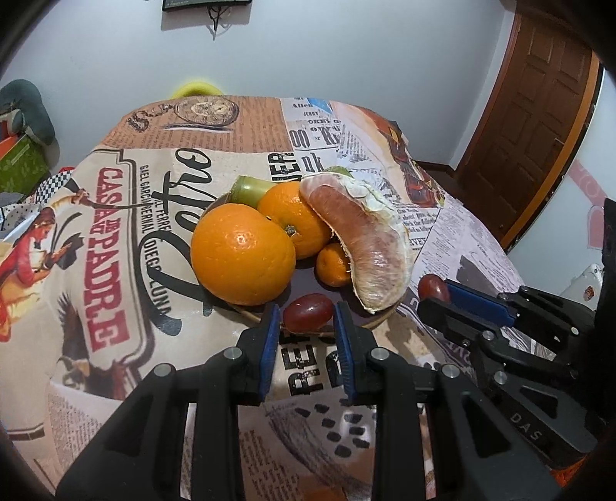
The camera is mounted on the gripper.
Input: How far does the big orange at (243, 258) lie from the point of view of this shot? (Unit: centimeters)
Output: It's roughly 12.0 centimetres from the lens.
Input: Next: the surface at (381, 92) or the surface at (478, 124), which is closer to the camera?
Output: The closer one is the surface at (381, 92).
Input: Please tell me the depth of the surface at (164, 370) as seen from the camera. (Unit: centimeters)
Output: About 6.3 centimetres from the camera.
